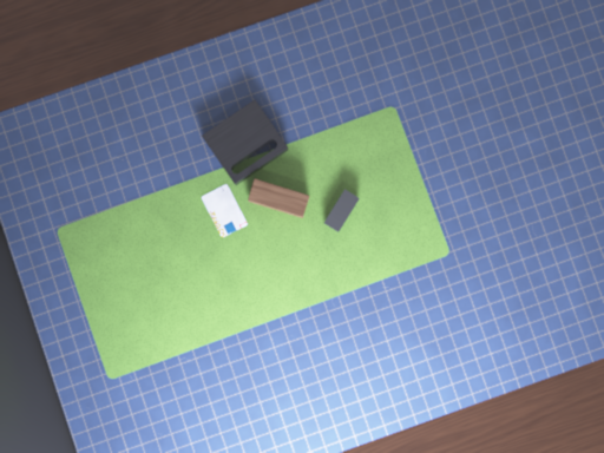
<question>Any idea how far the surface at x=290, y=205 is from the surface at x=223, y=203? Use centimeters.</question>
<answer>13.3</answer>
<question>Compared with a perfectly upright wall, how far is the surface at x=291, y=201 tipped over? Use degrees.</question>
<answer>90</answer>
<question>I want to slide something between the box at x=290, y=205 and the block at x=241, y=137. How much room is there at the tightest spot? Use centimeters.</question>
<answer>1.4</answer>
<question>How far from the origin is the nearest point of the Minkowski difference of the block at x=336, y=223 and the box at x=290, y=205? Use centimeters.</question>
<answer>4.0</answer>
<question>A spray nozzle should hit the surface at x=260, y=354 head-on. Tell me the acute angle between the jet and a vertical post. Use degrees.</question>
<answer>0</answer>
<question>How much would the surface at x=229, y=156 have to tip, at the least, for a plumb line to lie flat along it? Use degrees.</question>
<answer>89</answer>
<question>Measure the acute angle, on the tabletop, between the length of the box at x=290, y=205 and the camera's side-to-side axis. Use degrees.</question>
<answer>17</answer>
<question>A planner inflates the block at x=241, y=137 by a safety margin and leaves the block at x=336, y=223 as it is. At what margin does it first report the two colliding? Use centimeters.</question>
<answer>12.9</answer>
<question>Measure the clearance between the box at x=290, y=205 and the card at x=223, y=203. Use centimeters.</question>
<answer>2.3</answer>
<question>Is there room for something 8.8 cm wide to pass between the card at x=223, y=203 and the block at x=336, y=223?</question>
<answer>Yes</answer>
